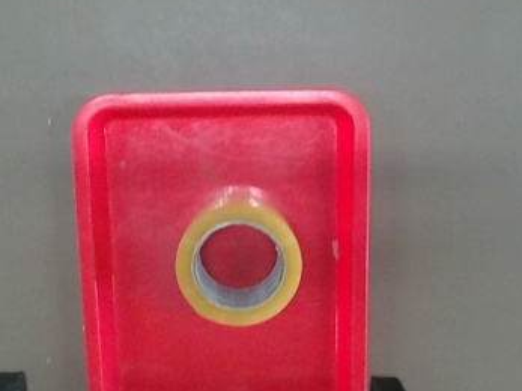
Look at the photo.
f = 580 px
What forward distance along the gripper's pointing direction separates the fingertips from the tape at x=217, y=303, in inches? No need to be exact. approximately 14 inches
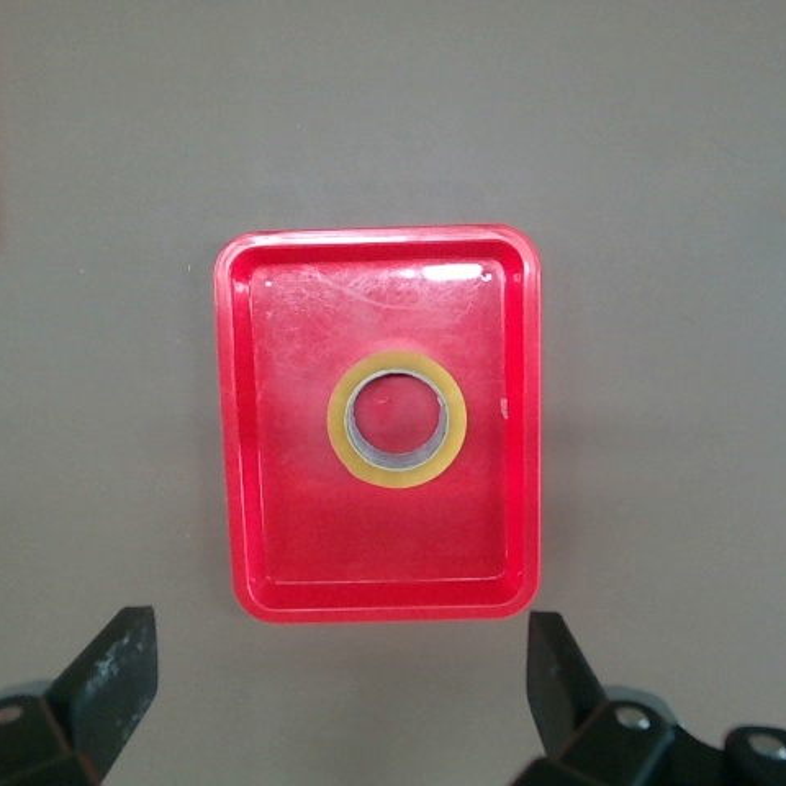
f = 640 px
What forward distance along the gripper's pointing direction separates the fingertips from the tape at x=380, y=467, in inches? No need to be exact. approximately 14 inches
